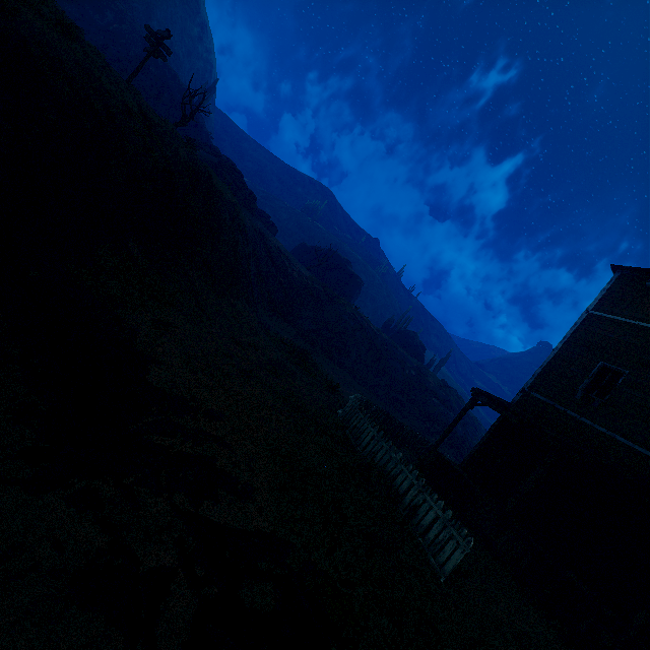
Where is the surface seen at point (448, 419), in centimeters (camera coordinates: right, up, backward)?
(1109, -854, -2922)

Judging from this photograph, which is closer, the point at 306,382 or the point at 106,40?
the point at 306,382

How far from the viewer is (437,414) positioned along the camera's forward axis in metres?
28.9

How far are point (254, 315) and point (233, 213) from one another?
5.72 m

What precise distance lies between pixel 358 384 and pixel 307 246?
82.3ft

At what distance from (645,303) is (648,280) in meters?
0.94

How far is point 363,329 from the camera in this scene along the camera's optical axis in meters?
31.2

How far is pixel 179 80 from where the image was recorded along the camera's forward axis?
33.8 metres

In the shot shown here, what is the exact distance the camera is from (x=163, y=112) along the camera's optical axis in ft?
105

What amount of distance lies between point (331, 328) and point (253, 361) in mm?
17942

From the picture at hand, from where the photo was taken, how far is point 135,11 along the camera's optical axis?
36344 millimetres

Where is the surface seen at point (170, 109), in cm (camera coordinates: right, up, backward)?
(-1567, 2183, -3288)

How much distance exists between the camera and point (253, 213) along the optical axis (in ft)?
106

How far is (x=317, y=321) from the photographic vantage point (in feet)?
91.7

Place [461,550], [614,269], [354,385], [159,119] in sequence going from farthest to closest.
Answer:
1. [354,385]
2. [159,119]
3. [614,269]
4. [461,550]

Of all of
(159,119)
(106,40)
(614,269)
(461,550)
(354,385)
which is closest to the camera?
(461,550)

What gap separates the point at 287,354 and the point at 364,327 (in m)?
17.0

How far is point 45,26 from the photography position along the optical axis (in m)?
9.17

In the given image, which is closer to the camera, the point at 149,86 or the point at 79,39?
the point at 79,39

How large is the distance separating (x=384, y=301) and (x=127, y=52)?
51.1 meters

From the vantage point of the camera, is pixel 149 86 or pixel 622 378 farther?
pixel 149 86

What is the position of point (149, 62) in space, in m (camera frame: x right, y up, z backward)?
(-16.54, 24.79, -30.69)

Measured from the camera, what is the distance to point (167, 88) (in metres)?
32.0
